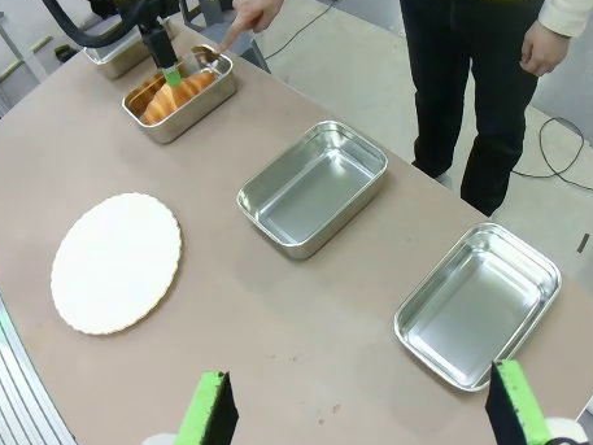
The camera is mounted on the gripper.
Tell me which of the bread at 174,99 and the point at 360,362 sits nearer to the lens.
point at 360,362
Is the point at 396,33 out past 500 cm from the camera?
nope
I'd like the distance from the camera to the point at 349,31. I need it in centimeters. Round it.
223
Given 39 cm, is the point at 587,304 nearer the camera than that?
nope
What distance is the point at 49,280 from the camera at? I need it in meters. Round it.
0.67
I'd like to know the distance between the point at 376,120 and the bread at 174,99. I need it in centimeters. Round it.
127
